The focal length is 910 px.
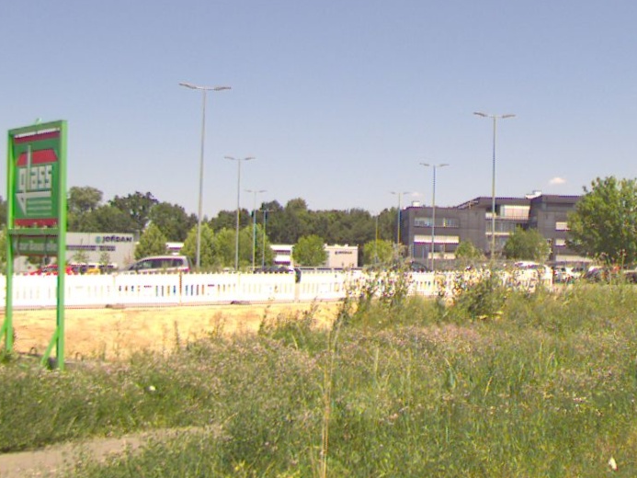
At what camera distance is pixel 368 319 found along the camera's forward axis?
50.0ft

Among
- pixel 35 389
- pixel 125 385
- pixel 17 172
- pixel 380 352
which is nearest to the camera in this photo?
pixel 35 389

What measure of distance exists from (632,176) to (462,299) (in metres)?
63.5

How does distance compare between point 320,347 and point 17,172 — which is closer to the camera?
point 17,172

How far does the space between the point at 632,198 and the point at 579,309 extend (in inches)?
2327

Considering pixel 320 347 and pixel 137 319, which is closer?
pixel 320 347

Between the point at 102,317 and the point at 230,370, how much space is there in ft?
51.3

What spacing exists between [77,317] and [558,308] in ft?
46.5

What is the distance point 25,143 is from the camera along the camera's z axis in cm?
1358

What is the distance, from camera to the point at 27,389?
10.5 m

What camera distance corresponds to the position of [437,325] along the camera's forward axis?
17065 millimetres

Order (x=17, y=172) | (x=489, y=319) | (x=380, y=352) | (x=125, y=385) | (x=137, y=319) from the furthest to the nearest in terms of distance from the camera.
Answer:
(x=137, y=319) → (x=489, y=319) → (x=380, y=352) → (x=17, y=172) → (x=125, y=385)

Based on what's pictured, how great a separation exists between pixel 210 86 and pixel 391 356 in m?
34.4

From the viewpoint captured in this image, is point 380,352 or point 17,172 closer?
point 17,172

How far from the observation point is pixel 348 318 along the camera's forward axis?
1621 centimetres

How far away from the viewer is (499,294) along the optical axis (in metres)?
19.1

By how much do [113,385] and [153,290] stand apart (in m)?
19.7

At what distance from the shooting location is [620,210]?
246 feet

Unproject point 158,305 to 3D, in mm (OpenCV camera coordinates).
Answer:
(-5231, 2118, 31082)

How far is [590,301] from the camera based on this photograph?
21.0m

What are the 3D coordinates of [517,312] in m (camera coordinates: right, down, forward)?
(4.15, 1.47, 18.75)

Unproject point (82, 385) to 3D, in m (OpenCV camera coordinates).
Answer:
(-2.68, 1.62, 10.82)

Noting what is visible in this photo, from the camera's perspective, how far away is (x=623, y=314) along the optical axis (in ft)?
70.0
